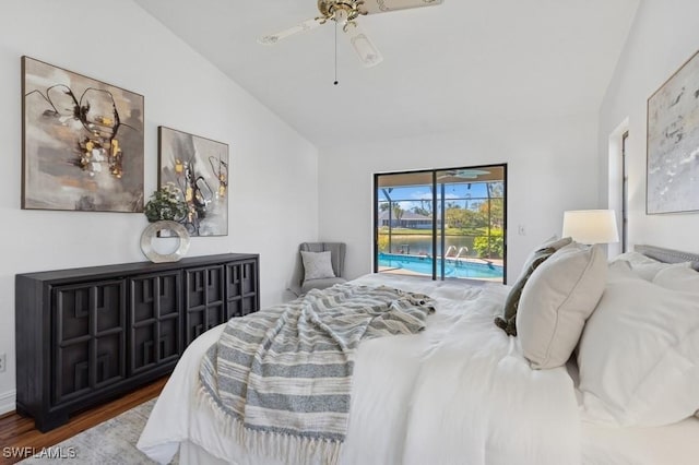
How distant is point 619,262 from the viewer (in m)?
1.79

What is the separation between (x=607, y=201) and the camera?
134 inches

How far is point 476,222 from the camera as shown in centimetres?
450

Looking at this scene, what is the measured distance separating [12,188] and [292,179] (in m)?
2.95

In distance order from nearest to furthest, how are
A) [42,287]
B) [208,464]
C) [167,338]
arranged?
[208,464]
[42,287]
[167,338]

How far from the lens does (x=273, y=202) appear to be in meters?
4.50

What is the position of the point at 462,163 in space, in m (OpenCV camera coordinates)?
(1.41, -0.87, 4.41)

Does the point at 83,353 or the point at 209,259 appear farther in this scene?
the point at 209,259

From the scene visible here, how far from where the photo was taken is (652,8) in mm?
2254

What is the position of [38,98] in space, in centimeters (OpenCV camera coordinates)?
(-204, -88, 231)

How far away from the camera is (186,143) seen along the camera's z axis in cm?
334

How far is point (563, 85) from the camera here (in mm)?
3391

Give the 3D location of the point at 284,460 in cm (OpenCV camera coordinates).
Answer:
(-23, 81, 126)

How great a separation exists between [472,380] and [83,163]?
290 cm

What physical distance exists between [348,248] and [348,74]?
7.92 ft

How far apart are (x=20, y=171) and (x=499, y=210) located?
447 centimetres

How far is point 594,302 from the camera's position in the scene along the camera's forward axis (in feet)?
4.00

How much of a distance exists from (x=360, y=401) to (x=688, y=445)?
0.89 metres

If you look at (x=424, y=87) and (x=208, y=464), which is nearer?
(x=208, y=464)

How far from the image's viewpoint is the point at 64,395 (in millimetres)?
2123

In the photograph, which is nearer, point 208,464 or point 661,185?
point 208,464

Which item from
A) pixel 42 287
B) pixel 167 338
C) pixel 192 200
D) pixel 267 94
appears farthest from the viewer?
pixel 267 94

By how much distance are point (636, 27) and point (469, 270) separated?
2900 mm
